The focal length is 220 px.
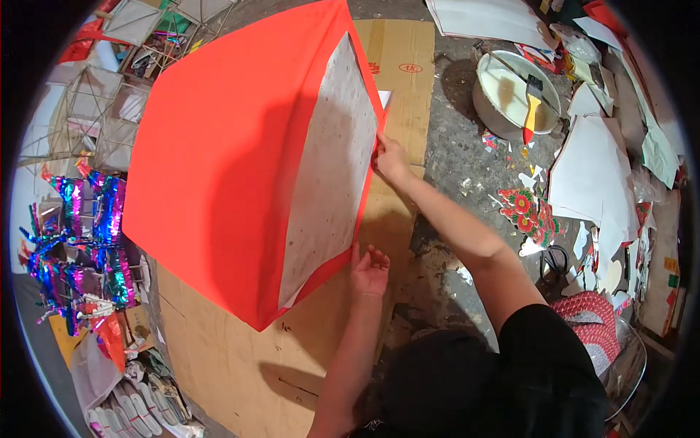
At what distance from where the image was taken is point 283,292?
218 millimetres

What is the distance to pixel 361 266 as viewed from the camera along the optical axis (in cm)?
43.9

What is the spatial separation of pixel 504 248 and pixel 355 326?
0.928 ft

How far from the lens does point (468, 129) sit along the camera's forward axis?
17.09 inches

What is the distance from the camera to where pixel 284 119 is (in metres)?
0.16

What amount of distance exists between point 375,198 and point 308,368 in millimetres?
521

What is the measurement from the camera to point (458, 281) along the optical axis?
1.529 feet

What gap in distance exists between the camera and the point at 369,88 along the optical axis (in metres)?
0.32

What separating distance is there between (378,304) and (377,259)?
100 mm

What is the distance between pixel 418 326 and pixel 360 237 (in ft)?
0.84

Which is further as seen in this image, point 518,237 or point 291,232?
point 518,237

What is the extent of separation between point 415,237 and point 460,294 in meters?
0.17

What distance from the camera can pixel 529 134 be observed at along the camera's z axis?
282 millimetres

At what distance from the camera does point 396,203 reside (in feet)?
1.61

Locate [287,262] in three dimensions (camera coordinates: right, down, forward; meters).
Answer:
(-0.064, 0.025, 0.213)

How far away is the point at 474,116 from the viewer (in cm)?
42.4

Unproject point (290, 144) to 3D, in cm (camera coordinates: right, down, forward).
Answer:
(-5.2, -7.7, 17.0)

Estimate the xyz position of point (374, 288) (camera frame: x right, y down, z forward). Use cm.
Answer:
(4.1, 9.7, 41.5)

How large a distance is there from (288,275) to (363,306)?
0.711 feet
